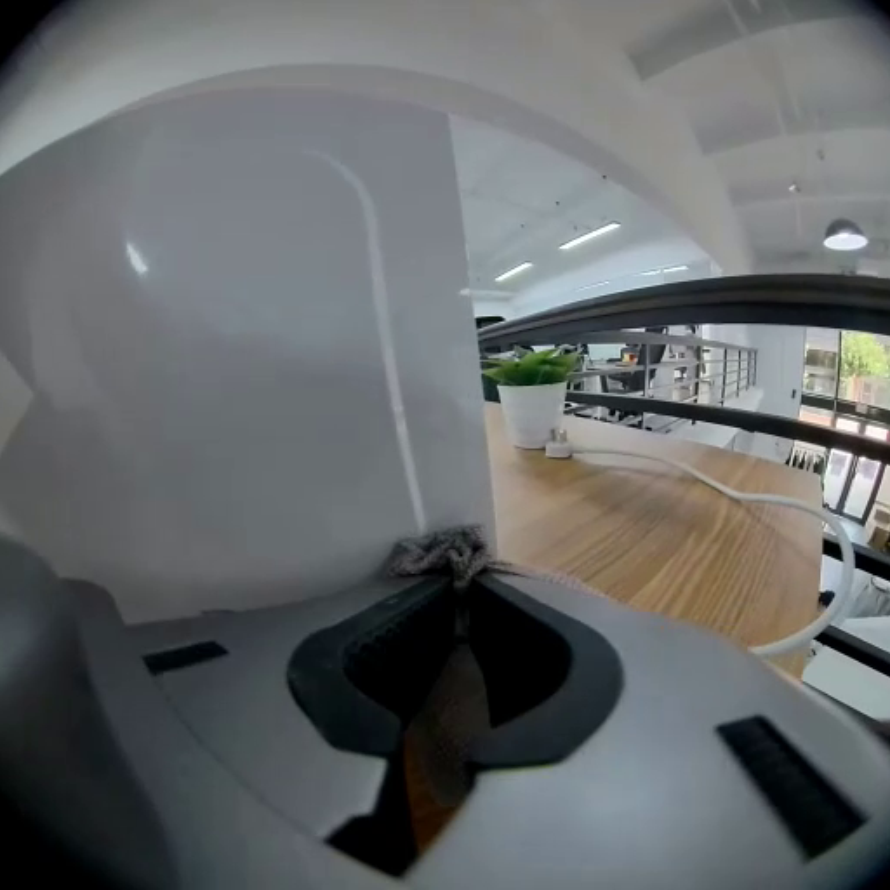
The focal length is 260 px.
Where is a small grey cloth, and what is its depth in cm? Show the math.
Pixel: (456, 551)
Endpoints: (390, 557), (491, 557)
Size in the image = 491 − 390 = 101 px
True size ≈ 4.5 cm
Depth = focal length × true size ÷ size in the image = 260 × 4.5 ÷ 101 = 11.6 cm
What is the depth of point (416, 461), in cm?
10.7
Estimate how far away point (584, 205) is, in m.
3.022
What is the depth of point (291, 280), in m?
0.072
